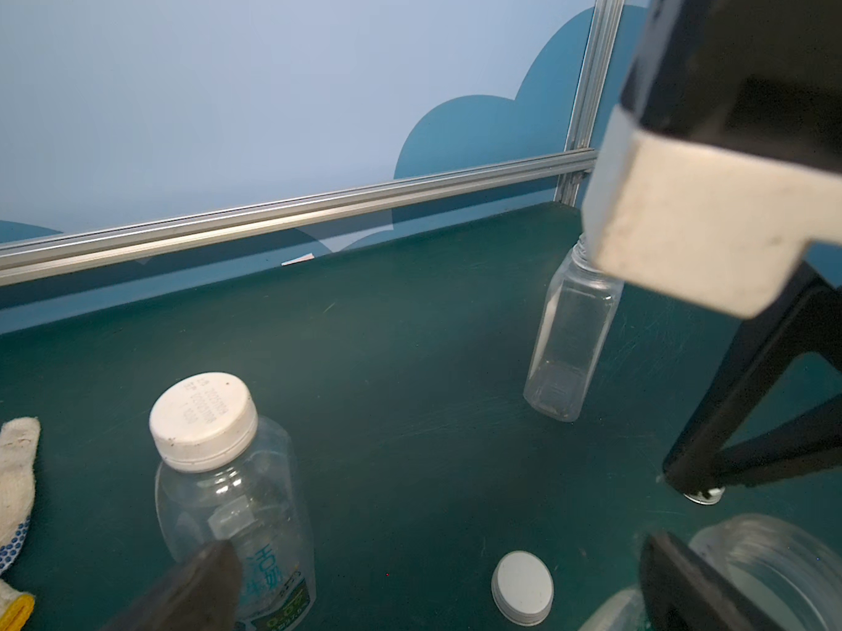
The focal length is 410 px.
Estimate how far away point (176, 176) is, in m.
0.487
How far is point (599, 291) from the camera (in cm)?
31.7
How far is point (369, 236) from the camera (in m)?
0.648
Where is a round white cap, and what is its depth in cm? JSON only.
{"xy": [203, 418], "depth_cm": 16.2}
